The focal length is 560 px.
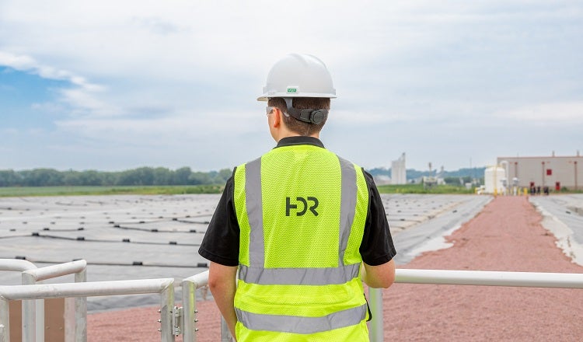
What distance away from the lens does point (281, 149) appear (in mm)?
2074

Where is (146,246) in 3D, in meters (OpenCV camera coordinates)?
(-4.16, 2.15, 16.12)

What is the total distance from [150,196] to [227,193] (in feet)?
202

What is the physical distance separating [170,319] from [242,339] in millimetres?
717

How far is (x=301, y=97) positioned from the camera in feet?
7.16

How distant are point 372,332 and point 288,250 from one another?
111cm

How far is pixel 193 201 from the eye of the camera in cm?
4728

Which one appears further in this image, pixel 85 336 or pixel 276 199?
pixel 85 336

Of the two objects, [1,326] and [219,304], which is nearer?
[219,304]

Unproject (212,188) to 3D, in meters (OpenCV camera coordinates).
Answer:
(-10.62, 2.36, 75.69)

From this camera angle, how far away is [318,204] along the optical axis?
201 cm

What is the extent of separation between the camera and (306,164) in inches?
80.0

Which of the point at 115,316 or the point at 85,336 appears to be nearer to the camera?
the point at 85,336

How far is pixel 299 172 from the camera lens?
79.5 inches

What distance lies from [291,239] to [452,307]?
6439mm

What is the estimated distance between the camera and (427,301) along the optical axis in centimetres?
807

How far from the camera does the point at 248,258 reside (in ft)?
6.78

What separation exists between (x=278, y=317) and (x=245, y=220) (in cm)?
37

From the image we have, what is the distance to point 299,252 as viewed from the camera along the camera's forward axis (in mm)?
2016

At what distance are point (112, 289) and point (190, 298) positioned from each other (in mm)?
376

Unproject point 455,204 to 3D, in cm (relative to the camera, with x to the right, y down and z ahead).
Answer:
(1195, 241, 4106)

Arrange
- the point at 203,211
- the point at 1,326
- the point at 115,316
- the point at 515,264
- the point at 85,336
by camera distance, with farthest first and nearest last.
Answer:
the point at 203,211 → the point at 515,264 → the point at 115,316 → the point at 85,336 → the point at 1,326

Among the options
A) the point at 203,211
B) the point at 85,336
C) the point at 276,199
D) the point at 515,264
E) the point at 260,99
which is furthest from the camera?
the point at 203,211
